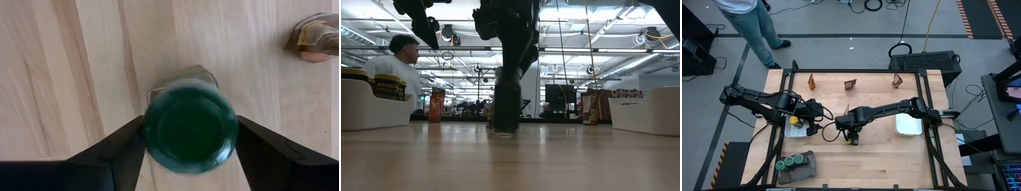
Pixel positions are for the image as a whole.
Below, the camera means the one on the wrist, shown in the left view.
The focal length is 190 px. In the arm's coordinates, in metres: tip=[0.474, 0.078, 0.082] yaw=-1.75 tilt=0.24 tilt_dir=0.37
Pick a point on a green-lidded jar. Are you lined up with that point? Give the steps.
Green-lidded jar: pixel (189, 128)
Going straight down, the gripper lands at: (190, 121)
Offset right in the image ≈ 0.001 m
Offset up in the image ≈ 0.004 m
Image right, in the arm's axes = (cos(yaw), sin(yaw)) = (cos(-1.75), sin(-1.75)) = (-0.178, -0.984)
Image up, in the arm's axes = (-sin(yaw), cos(yaw)) = (0.984, -0.178)
Move = offset right * image right + offset up * image up = 0.001 * (-0.178, -0.984) + 0.004 * (0.984, -0.178) = (0.004, -0.002) m
Goal = tip + move = (0.474, 0.078) + (0.004, -0.002) = (0.478, 0.076) m
Distance to move = sqrt(0.004^2 + (-0.002)^2) = 0.004 m
Lined up (within 0.02 m)? 0.004 < 0.02, so yes
